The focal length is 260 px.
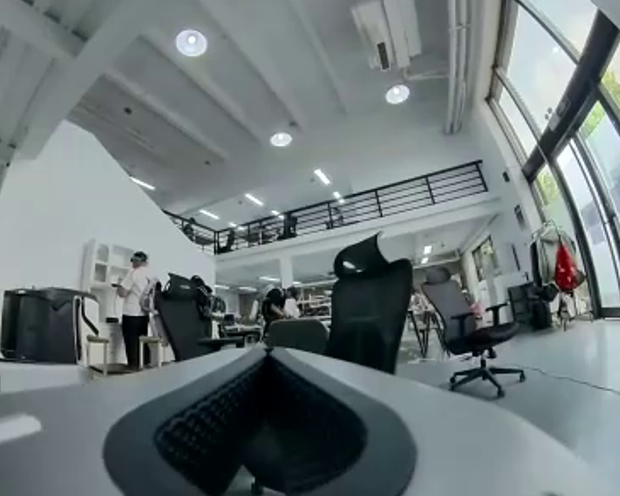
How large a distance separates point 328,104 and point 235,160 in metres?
3.24

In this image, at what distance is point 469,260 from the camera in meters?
6.29

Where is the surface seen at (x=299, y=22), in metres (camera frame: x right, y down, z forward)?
(-0.052, -4.243, 3.839)

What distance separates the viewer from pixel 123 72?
12.993 feet

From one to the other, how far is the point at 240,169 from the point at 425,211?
16.820 feet

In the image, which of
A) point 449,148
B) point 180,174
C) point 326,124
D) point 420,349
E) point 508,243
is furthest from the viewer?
point 180,174

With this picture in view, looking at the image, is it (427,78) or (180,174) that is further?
(180,174)

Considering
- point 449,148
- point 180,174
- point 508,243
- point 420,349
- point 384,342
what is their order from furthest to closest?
point 180,174, point 449,148, point 508,243, point 420,349, point 384,342

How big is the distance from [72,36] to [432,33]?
5.46 m

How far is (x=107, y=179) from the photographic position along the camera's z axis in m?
3.09

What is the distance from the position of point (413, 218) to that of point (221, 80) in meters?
5.33

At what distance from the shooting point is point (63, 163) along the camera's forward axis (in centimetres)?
232.5

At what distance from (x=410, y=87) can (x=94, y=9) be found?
19.519 ft

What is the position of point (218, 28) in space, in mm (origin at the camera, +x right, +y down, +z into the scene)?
(-1657, -4279, 3738)

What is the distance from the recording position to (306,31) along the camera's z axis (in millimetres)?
3918

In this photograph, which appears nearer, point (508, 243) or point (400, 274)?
point (400, 274)

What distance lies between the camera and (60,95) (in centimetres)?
112.1

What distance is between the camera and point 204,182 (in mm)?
7503

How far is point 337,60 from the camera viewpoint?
15.115 ft

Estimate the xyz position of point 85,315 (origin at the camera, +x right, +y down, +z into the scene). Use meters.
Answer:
(-1.923, 0.641, 1.720)

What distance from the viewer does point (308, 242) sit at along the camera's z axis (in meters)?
6.27

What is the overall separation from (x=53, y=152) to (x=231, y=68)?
409.6cm

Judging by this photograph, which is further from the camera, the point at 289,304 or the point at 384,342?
the point at 289,304
